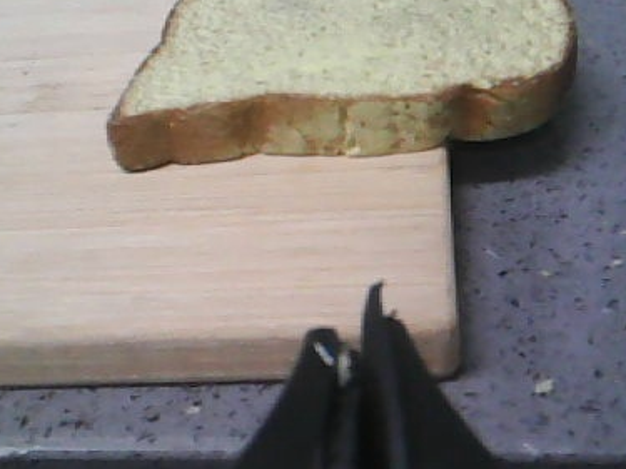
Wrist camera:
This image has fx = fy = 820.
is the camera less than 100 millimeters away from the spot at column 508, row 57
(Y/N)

N.

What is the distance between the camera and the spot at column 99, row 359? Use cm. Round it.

Maybe 20 centimeters.

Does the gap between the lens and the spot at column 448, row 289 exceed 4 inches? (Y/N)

Y.

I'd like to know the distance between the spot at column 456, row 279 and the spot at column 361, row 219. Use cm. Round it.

Roughly 3 centimeters in a straight line.

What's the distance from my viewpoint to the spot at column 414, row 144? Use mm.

Roughly 242 millimeters from the viewpoint.

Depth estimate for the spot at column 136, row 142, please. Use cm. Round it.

I'd estimate 25 centimeters.

